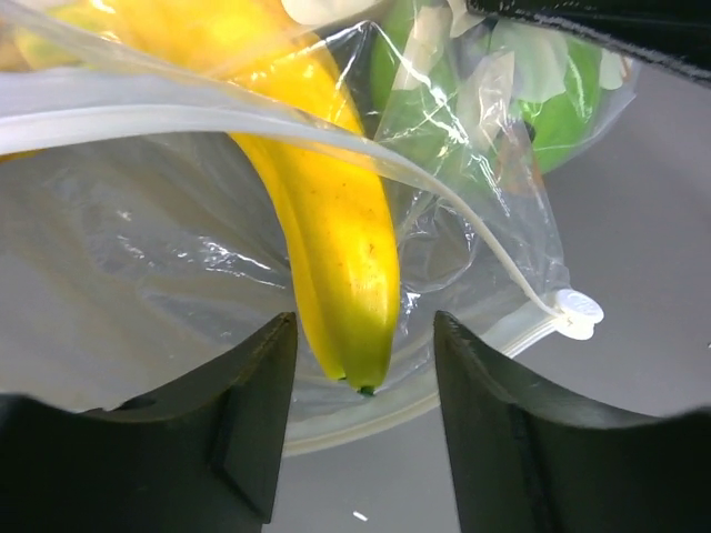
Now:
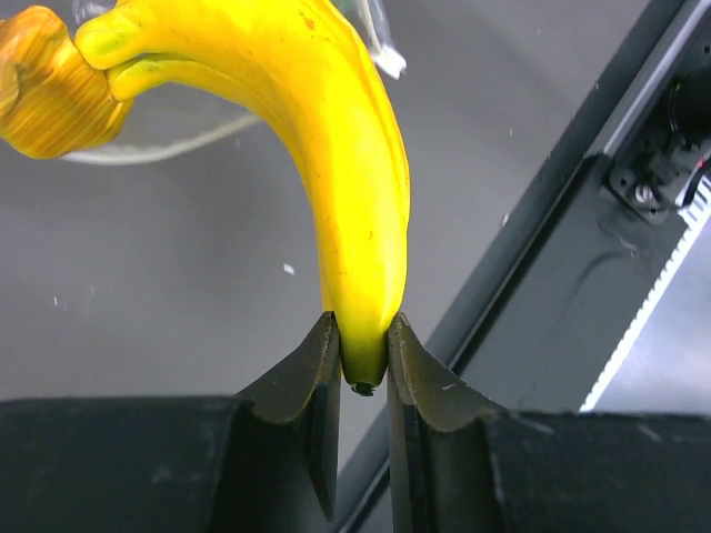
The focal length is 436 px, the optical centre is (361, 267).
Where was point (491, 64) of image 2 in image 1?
[692, 243]
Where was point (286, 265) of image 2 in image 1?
[355, 513]
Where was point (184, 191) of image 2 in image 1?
hidden
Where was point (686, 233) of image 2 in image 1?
out of view
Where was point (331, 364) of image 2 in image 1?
on the gripper
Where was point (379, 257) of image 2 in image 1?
moved
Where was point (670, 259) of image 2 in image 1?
out of view
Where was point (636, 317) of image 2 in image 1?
out of view
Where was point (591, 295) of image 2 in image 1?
out of view
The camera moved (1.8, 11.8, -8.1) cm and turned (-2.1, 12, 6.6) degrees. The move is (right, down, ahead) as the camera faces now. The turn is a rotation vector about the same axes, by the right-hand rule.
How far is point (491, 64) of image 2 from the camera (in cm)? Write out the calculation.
Match in image 1: (692, 243)
Lens distortion: small
With the camera's turn undone = (692, 243) rotated by (2.1, -12, -6.6) degrees = (562, 202)
Disparity in y = 202 - 64 = 138 px
Pixels from centre = 202 - 267 = -65 px
Depth = (focal length × move down - pixels from centre × move ahead) / disparity = (436 × 11.8 - (-65) × (-8.1)) / 138 = (5144.8 - 526.5) / 138 = 4618.3 / 138 = 33.5 cm
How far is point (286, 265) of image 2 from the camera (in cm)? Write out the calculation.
Match in image 1: (355, 513)
Lens distortion: small
With the camera's turn undone = (355, 513) rotated by (2.1, -12, -6.6) degrees = (291, 501)
Disparity in y = 501 - 265 = 236 px
Pixels from centre = 501 - 267 = 234 px
Depth = (focal length × move down - pixels from centre × move ahead) / disparity = (436 × 11.8 - 234 × (-8.1)) / 236 = (5144.8 - (-1895.4)) / 236 = 7040.2 / 236 = 29.8 cm
